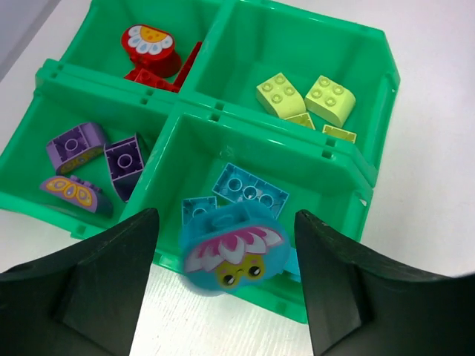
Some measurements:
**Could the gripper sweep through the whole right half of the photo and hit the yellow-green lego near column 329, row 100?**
yes

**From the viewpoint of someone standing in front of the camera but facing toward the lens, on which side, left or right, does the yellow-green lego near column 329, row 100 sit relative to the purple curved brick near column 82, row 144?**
left

